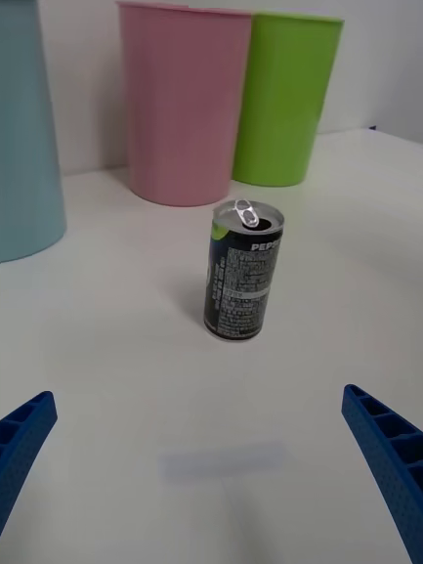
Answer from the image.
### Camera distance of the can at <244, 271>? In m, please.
~0.279 m

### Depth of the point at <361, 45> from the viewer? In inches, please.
~31.1 in

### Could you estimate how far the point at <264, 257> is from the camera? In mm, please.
~275 mm

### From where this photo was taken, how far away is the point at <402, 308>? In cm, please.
~37.3 cm

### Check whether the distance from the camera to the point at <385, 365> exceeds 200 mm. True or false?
true

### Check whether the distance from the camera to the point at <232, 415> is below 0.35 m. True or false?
true

